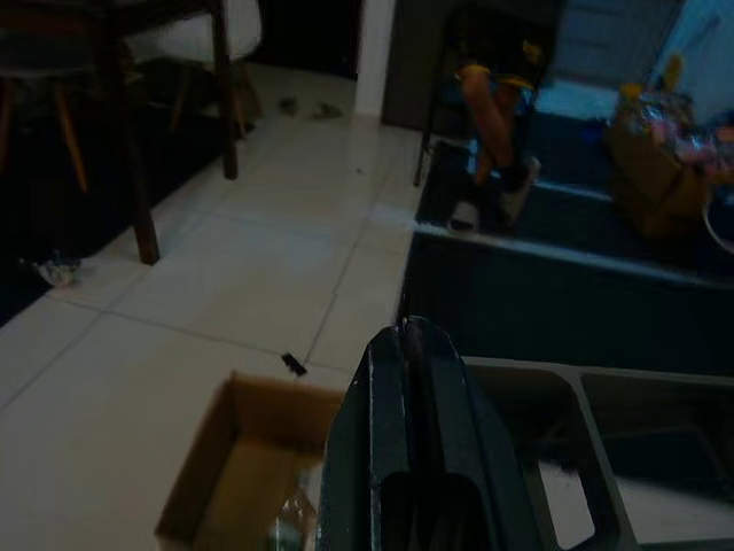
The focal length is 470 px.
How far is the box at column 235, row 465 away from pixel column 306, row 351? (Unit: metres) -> 0.312
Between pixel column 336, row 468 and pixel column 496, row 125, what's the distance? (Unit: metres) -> 1.530
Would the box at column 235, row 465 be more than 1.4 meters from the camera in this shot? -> No
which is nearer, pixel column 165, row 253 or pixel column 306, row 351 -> pixel column 306, row 351
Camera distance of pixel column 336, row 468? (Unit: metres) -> 0.072
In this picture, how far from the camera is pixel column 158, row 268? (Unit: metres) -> 1.276
